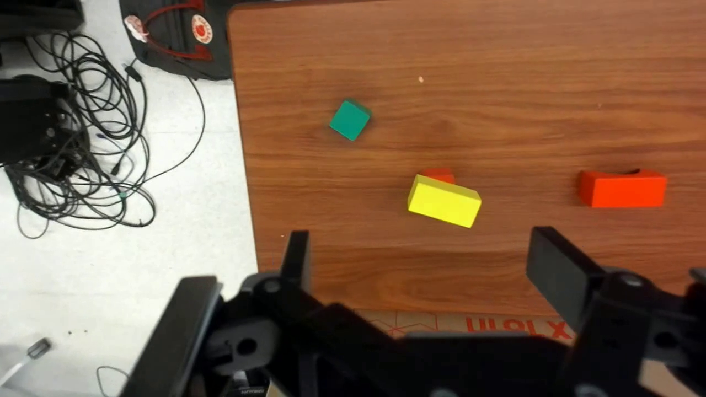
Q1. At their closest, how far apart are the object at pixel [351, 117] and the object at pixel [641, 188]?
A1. Approx. 21.7 centimetres

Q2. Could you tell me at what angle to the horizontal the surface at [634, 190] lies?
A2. Approx. 2 degrees

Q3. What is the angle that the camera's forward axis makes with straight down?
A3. Approx. 21 degrees

